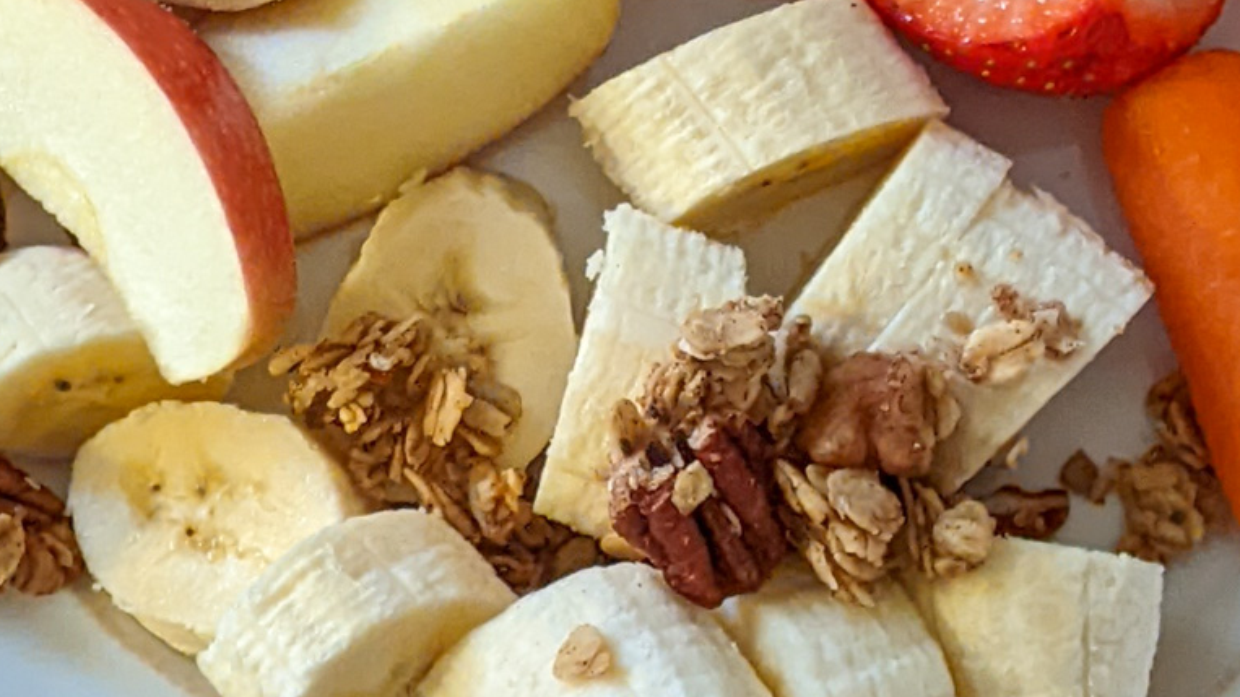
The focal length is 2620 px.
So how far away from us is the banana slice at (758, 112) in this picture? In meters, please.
0.289 meters.
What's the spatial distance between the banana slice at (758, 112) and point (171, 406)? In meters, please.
0.072 meters.
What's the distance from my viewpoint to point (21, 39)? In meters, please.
0.286 meters.
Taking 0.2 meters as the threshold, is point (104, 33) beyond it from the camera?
Yes.
